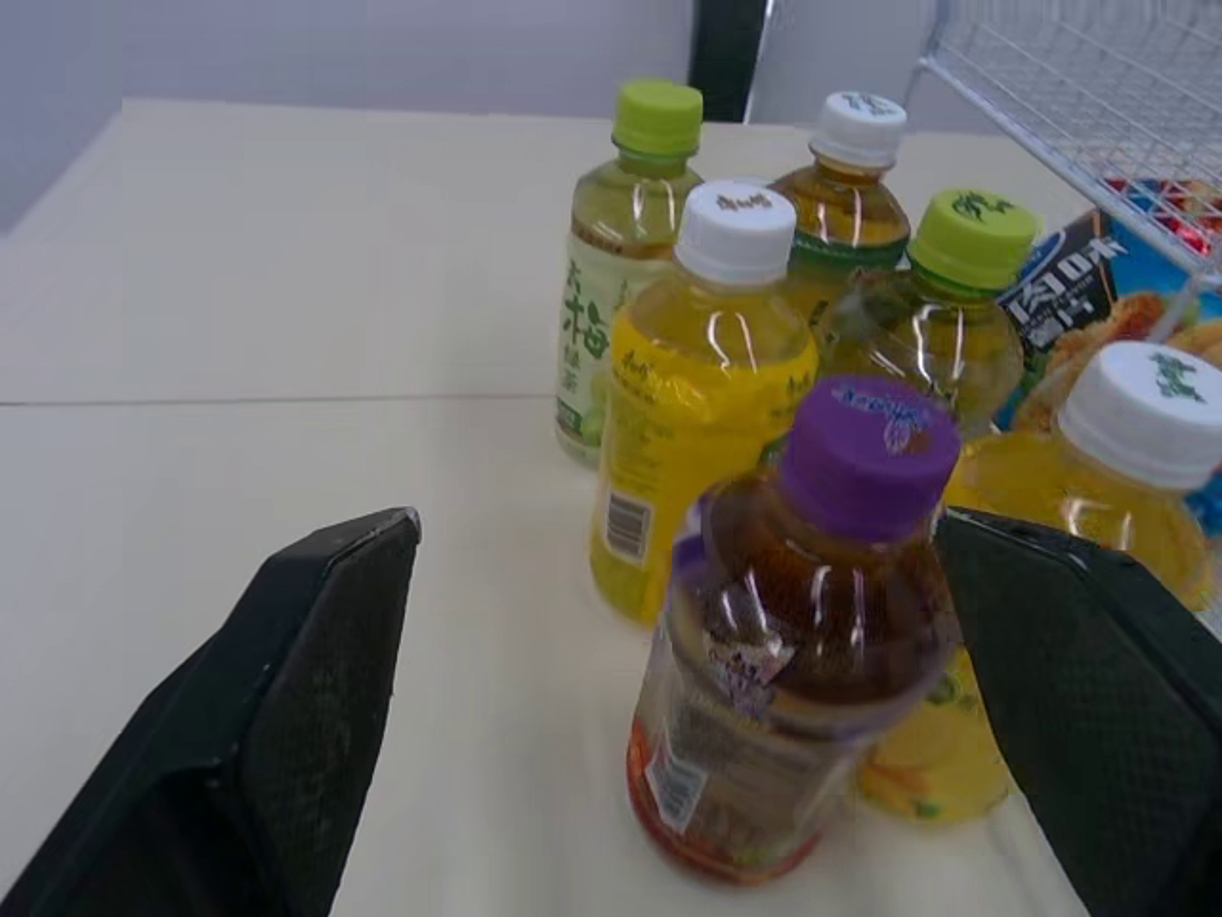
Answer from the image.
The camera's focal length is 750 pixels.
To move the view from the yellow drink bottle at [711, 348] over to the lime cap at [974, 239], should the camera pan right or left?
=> right
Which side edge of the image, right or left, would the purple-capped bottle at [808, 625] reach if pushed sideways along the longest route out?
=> left
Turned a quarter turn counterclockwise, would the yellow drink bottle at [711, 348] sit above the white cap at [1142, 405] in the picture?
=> no
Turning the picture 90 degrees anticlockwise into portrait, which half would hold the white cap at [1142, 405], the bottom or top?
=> top
